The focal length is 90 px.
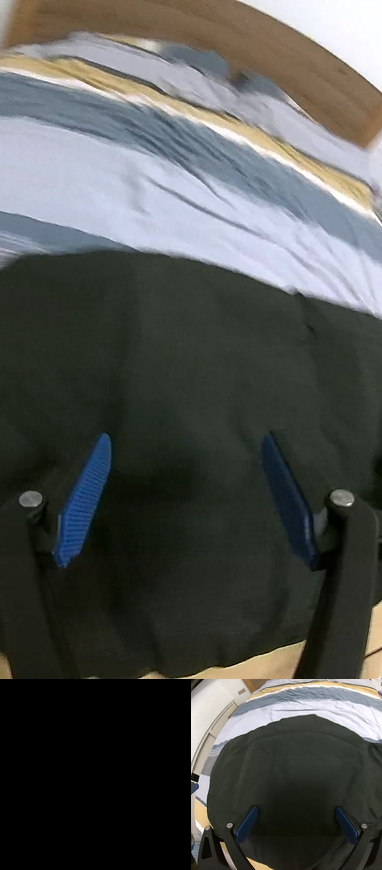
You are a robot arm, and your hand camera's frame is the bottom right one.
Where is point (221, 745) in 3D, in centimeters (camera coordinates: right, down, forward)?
(-46.5, -21.0, 51.1)

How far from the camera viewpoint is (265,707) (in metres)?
0.509

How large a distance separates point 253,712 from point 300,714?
398 millimetres

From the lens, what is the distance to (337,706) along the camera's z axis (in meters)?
0.311

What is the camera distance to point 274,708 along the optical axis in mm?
455

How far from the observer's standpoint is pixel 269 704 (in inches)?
20.02

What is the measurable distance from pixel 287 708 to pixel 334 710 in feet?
0.811

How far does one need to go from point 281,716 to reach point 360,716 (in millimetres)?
380

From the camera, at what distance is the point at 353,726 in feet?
0.810

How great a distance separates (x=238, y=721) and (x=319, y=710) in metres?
0.587

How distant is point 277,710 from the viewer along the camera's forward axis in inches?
16.83

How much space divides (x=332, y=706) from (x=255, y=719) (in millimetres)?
434

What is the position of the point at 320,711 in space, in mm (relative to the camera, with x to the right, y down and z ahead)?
(149, -299, 331)

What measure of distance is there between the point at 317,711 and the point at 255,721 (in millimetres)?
347

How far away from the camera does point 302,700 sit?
0.407 metres

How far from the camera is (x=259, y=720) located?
454 mm

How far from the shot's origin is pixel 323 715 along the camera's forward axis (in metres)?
0.314

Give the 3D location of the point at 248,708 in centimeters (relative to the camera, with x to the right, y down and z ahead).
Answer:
(-35.2, -58.0, 60.9)
